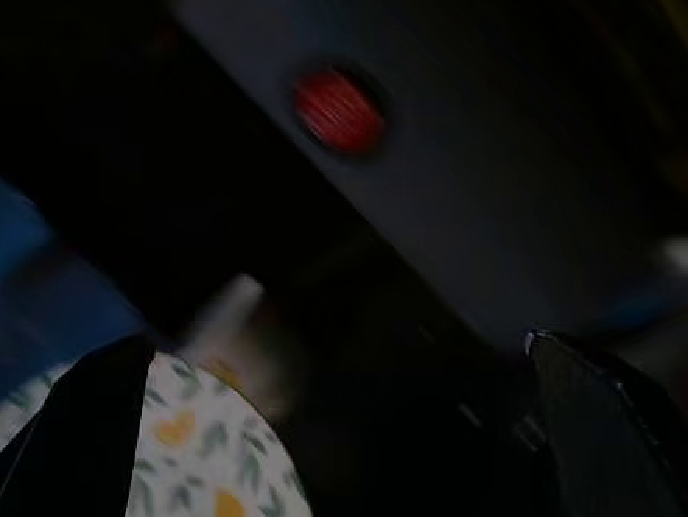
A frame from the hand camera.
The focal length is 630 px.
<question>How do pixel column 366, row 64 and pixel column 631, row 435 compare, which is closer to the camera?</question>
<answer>Closer: pixel column 631, row 435</answer>
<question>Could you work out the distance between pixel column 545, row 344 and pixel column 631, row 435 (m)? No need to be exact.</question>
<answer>About 0.03 m, straight-line.</answer>
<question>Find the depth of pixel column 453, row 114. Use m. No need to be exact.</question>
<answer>Pixel column 453, row 114 sits about 0.28 m away.</answer>
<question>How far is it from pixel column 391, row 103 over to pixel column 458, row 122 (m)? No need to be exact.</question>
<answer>Straight line: 0.03 m.</answer>
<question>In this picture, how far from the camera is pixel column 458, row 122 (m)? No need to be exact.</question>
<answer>It's 0.28 m away.</answer>
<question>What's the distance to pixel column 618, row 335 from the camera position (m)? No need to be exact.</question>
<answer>Maybe 0.32 m.</answer>
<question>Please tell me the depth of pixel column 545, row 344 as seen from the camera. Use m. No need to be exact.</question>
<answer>Around 0.11 m.</answer>
